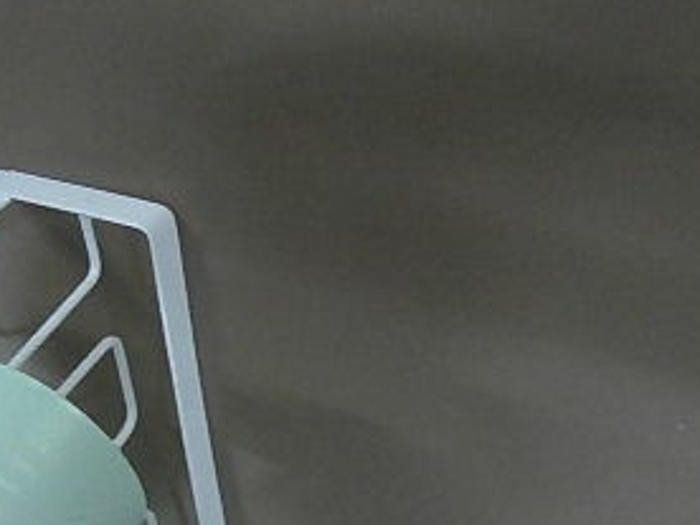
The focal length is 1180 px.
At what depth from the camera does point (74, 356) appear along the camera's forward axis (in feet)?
1.454

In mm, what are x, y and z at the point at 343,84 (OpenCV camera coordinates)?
(-2, -49, 331)

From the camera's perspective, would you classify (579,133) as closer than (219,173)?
Yes

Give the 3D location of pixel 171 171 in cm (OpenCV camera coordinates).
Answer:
(-5.7, -2.9, 37.4)

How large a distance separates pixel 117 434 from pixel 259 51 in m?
0.185

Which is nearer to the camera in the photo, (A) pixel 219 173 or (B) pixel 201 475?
(A) pixel 219 173

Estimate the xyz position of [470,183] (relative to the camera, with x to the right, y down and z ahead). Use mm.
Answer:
(34, -22, 331)

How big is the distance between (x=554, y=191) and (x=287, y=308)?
0.104 m

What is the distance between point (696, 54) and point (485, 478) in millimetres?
162

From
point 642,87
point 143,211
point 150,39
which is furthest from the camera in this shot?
point 143,211

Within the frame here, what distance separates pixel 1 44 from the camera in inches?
14.81

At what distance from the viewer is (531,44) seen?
0.302 meters

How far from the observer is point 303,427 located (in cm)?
41.1

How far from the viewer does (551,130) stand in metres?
0.312

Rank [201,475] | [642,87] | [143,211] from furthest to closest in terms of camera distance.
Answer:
[201,475] → [143,211] → [642,87]

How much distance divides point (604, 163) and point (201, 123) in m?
0.123

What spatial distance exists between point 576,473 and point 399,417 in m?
0.060

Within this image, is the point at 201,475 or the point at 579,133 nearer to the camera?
the point at 579,133

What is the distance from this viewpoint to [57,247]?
416 mm

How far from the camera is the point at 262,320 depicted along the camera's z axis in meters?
0.392

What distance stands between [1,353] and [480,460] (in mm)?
198

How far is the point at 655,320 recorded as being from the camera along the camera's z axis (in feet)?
1.080

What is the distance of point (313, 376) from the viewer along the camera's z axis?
39.6 cm
